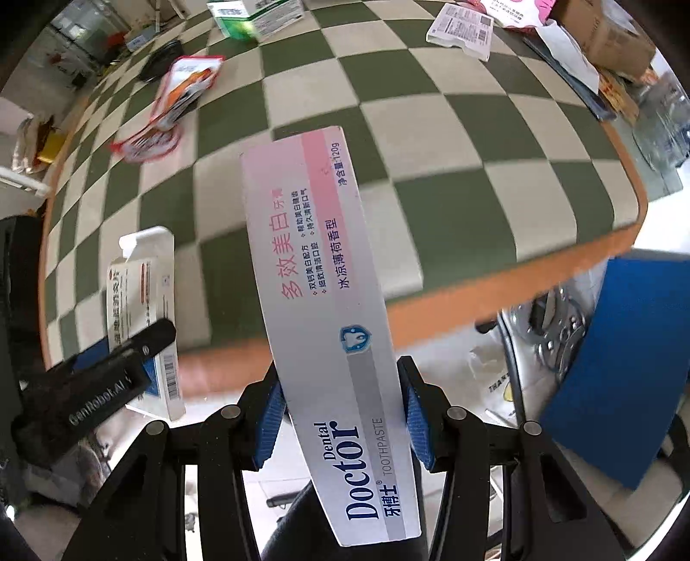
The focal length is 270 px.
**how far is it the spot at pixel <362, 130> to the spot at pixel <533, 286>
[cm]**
15.5 centimeters

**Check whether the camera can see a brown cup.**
no

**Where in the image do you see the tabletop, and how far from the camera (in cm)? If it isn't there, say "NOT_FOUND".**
<474, 129>, 14.6 centimeters

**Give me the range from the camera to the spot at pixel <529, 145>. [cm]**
14.2 centimeters

